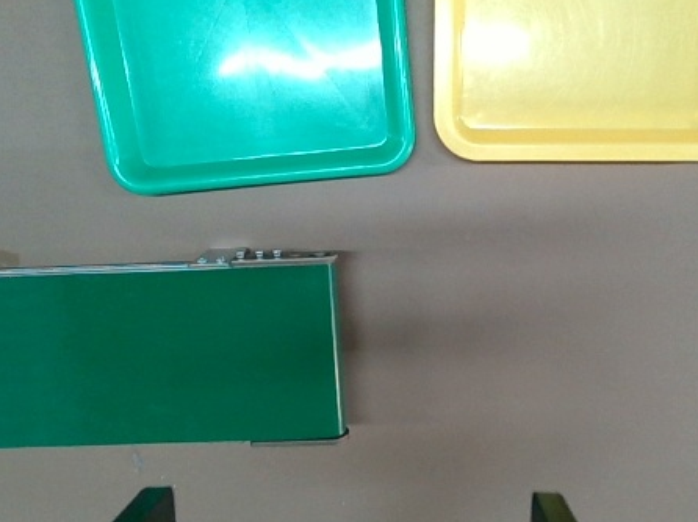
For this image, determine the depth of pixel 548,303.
about 535 millimeters
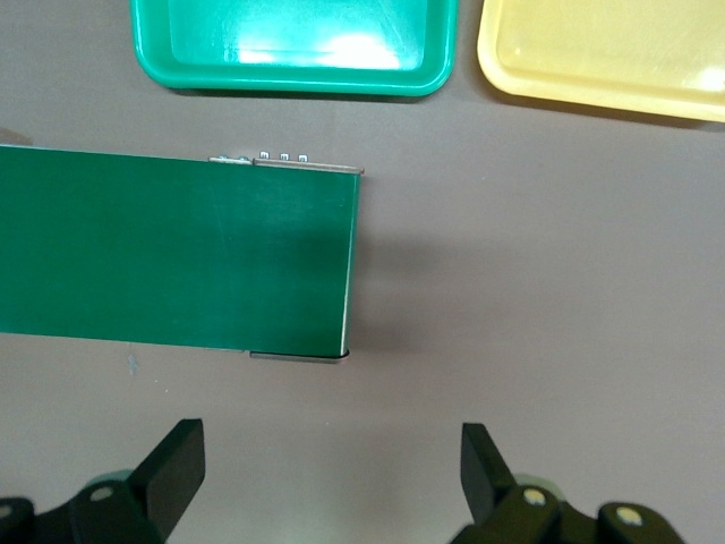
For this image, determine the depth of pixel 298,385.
about 450 millimeters
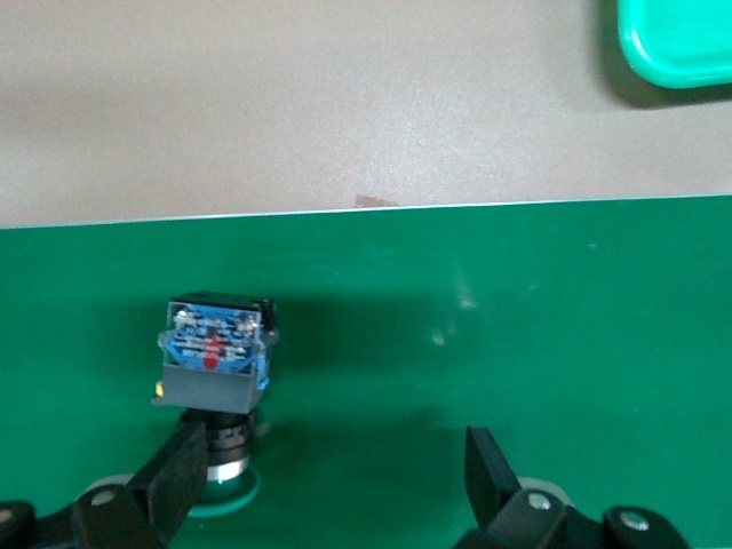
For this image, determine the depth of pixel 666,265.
about 175 millimeters
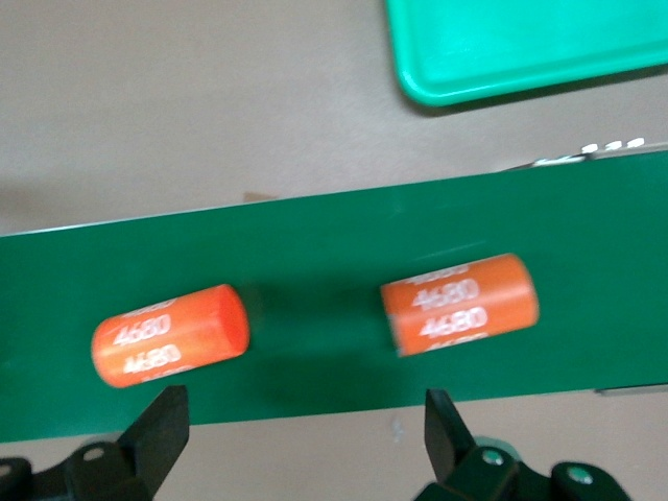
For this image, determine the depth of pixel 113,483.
about 93 millimeters
